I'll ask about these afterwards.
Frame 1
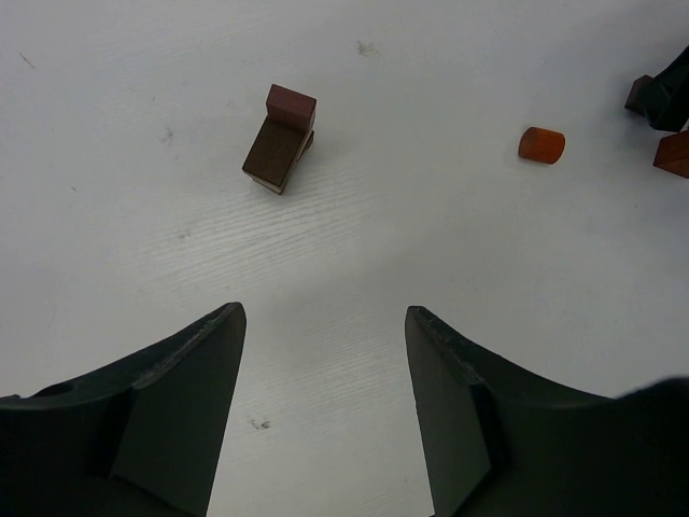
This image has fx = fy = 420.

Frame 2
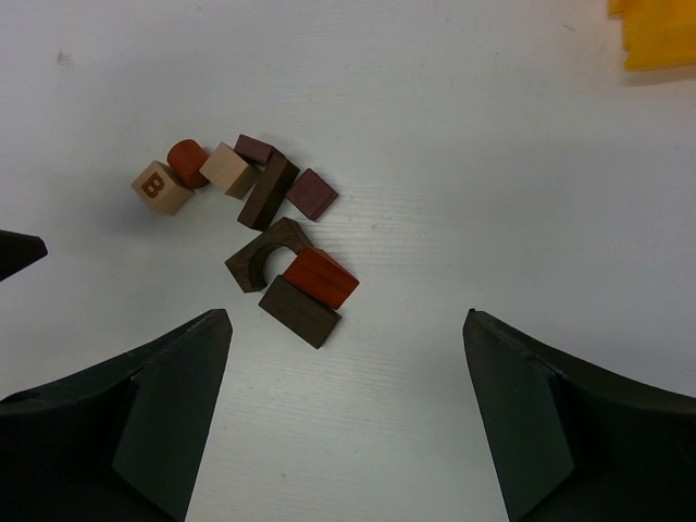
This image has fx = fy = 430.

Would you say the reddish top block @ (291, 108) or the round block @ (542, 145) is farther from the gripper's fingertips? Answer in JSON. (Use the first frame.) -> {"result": "round block"}
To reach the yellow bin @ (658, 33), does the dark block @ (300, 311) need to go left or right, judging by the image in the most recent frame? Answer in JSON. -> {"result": "right"}
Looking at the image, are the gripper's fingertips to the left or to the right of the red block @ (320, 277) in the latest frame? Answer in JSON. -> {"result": "right"}
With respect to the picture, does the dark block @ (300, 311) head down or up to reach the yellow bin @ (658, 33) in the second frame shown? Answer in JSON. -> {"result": "up"}
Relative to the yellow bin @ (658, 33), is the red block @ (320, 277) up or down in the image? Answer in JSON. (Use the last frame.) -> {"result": "down"}
